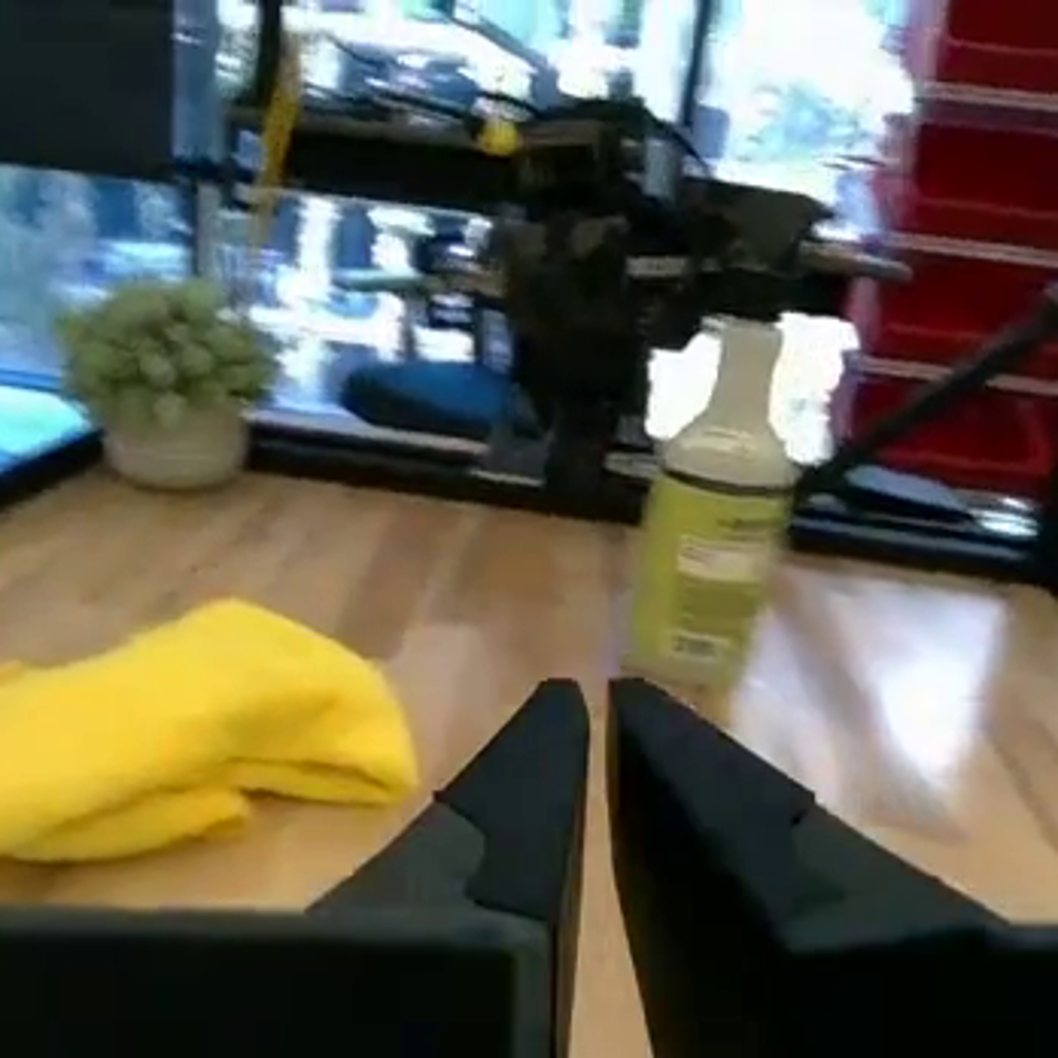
1. Hooking the microfiber cloth at column 89, row 758 and towing it rightward across the picture would take it which way, toward the centre or away from the centre? Answer in JSON.
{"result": "toward the centre"}
2. Turning the camera which way, left or right, would fail to move the microfiber cloth at column 89, row 758 toward the centre of the frame? Answer in JSON.
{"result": "right"}
